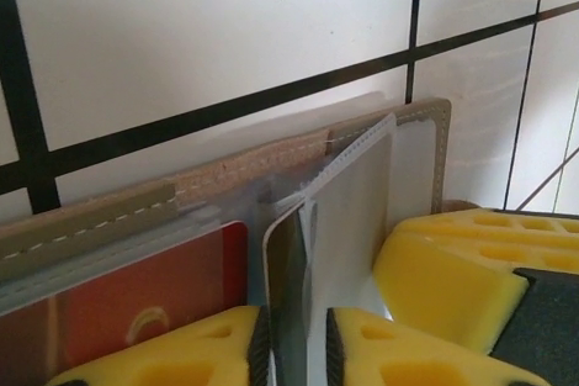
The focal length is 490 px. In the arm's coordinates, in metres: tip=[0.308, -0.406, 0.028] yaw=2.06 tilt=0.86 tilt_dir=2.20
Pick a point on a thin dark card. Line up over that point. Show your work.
Thin dark card: pixel (285, 270)
Where the gripper would land: (288, 322)
Offset right in the image ≈ -0.001 m
Offset up in the image ≈ 0.012 m
Image right, in the arm's axes = (cos(yaw), sin(yaw)) = (cos(2.06), sin(2.06)) = (-0.470, 0.883)
Image up, in the arm's axes = (-sin(yaw), cos(yaw)) = (-0.883, -0.470)
Move = offset right * image right + offset up * image up = -0.001 * (-0.470, 0.883) + 0.012 * (-0.883, -0.470) = (-0.010, -0.007) m
Goal = tip + move = (0.308, -0.406) + (-0.010, -0.007) = (0.298, -0.413) m
Length of the move = sqrt((-0.010)^2 + (-0.007)^2) = 0.012 m
Lined up to begin with (within 0.02 m)? 0.012 < 0.02, so yes
